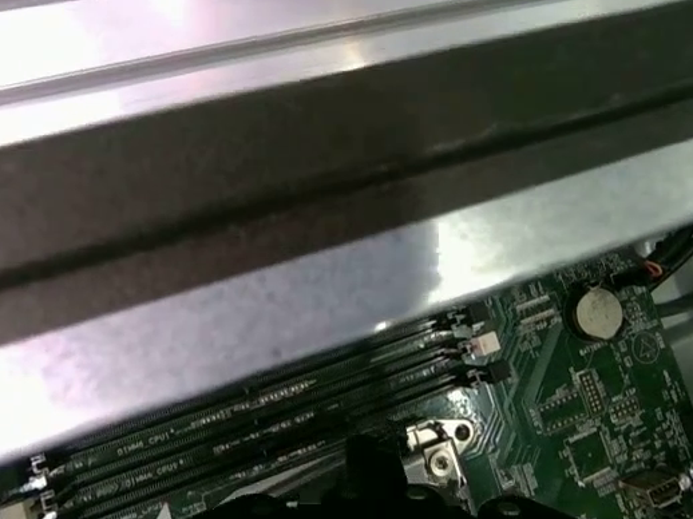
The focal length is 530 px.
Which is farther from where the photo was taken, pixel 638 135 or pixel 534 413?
pixel 534 413

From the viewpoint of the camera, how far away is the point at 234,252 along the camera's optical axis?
0.115 feet

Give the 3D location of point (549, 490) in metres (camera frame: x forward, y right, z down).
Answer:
(0.195, 0.074, 0.085)

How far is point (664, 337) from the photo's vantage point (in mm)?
215

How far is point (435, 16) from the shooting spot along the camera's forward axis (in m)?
0.231

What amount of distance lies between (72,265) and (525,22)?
0.832 feet

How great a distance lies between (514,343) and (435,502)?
0.105 metres

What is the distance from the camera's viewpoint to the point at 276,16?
0.710 feet

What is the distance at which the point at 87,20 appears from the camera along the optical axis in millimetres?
199

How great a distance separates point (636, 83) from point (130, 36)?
205 mm

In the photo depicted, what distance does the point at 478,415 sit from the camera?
194 mm

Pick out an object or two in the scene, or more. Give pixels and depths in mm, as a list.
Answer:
- case wall [315, 187]: 36 mm

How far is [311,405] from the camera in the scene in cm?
18.0

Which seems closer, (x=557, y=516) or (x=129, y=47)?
(x=557, y=516)

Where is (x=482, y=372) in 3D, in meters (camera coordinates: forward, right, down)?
(0.183, 0.046, 0.039)

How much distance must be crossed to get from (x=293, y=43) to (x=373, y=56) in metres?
0.034

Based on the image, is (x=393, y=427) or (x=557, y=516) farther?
(x=393, y=427)

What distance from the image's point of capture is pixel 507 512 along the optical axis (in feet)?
0.329
